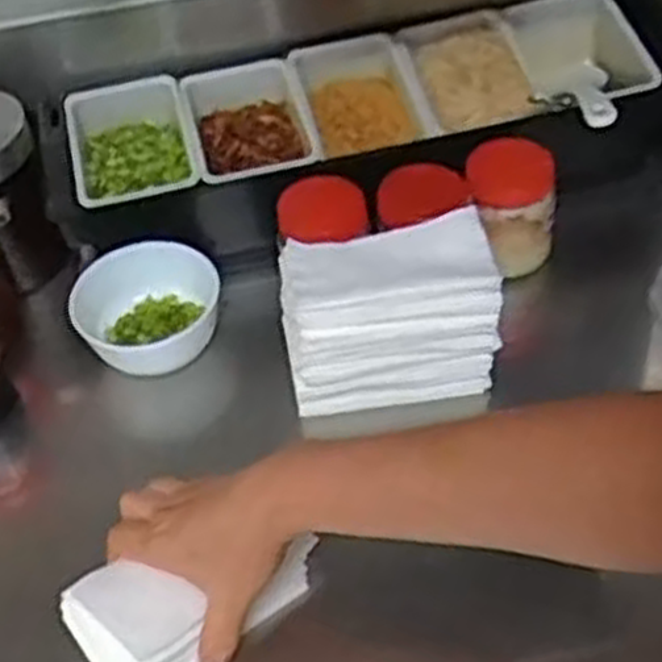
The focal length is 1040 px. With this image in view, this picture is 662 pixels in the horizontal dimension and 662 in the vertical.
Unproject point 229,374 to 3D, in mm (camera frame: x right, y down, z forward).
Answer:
(-76, 33, 778)

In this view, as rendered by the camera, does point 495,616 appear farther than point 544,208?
No

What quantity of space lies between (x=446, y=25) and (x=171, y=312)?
0.34 m

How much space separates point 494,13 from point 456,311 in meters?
0.33

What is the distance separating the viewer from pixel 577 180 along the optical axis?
2.828 feet

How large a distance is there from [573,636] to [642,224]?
1.236 ft

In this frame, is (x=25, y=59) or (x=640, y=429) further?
(x=25, y=59)

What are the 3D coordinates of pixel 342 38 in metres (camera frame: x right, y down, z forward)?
(0.010, -0.241, 0.881)

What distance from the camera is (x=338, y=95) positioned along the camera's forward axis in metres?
0.85

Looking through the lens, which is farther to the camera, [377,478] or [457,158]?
[457,158]

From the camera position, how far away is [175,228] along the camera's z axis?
2.750ft

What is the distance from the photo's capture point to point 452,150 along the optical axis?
0.78 m

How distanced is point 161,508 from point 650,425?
293mm

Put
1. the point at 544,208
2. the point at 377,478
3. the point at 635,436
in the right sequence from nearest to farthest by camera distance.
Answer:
1. the point at 635,436
2. the point at 377,478
3. the point at 544,208

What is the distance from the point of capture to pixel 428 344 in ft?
2.22

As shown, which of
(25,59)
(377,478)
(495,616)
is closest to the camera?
(377,478)

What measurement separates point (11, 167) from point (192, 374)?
0.666 feet

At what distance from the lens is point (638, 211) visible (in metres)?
0.87

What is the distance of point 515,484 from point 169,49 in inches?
21.78

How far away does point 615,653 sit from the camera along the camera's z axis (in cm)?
64.9

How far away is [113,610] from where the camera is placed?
1.883 feet

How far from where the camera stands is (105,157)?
80.5 centimetres

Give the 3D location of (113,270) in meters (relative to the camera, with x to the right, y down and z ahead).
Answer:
(-0.162, -0.044, 0.782)
